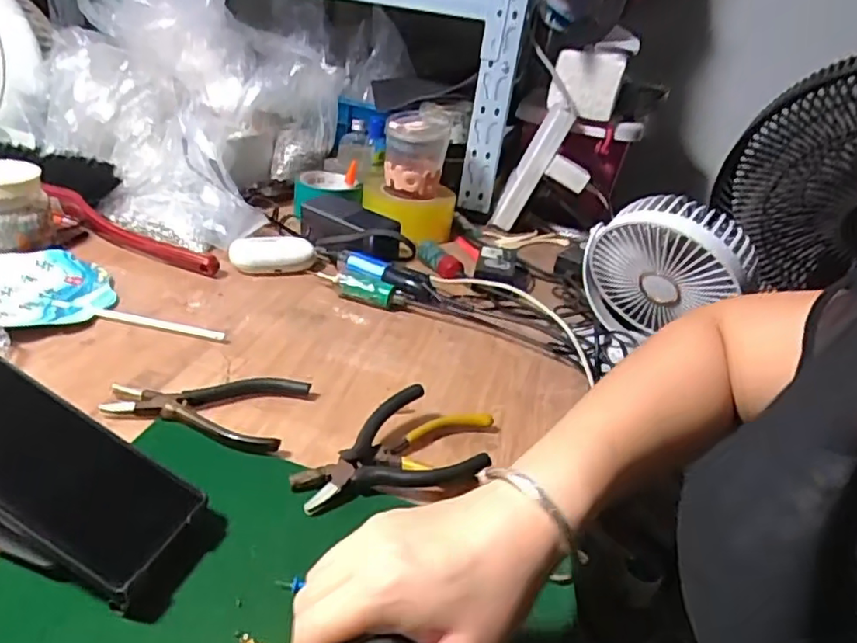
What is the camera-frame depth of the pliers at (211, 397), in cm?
46.9
